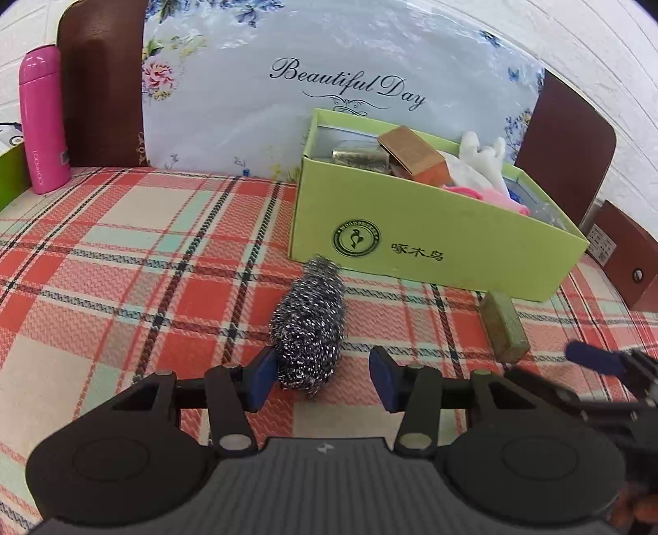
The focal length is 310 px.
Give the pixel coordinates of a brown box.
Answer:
(625, 255)

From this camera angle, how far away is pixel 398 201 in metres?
0.20

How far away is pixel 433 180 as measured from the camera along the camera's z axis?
21.5 cm

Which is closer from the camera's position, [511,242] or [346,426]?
[346,426]

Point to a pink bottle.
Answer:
(43, 119)

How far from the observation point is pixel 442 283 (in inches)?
10.04

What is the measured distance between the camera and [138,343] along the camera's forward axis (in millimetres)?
162

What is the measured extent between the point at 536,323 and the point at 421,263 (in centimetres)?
14.5

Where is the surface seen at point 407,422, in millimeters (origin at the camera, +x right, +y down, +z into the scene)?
(20, 36, 67)

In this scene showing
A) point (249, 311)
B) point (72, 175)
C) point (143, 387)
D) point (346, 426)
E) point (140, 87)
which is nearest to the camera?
point (143, 387)

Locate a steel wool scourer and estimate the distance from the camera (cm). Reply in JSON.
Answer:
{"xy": [309, 329], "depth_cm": 14.4}

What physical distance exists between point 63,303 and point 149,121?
0.811 ft

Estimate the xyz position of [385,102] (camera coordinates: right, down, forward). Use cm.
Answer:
(6.7, -19.6, 29.6)

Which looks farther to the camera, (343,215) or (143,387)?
(343,215)

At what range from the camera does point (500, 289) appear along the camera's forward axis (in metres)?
0.26

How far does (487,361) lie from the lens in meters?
0.20

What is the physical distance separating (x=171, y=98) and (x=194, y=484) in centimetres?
37.1

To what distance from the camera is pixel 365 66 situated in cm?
26.8

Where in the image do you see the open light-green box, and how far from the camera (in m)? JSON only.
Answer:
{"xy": [432, 247], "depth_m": 0.227}

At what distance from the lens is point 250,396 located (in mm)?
93

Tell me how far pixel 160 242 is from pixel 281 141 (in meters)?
0.19
